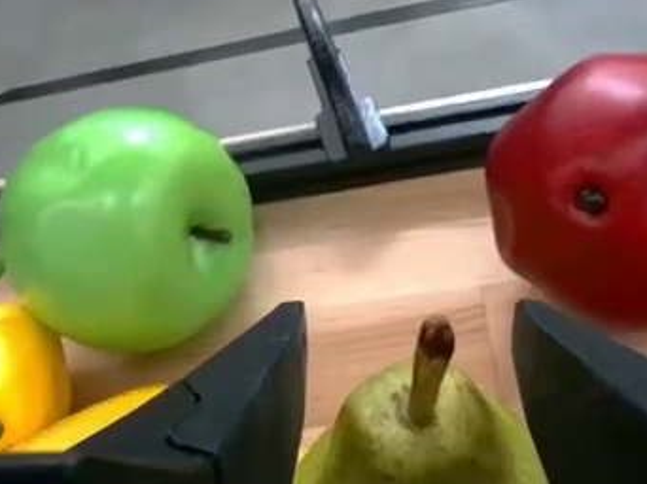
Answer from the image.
Suppose the red apple at 634,190 was accidentally set down in the pear's spot. To return it, should it go left or right in this view?
right

Reading the camera's view from left to right, is the gripper reached after the red apple at 634,190?
no

Would the green apple at 123,229 take up more of the picture if it were relocated to the pear's position?
yes

Seen by the camera, which item is not farther right, the pear or the green apple at 123,229?
the green apple

Suppose you list the objects from nearest to farthest relative to the camera. Is the pear listed earlier than the green apple at 123,229?
yes

If the frame stays fixed, which way must the picture move to put the green apple at 123,229 in the centre, right or left?
right

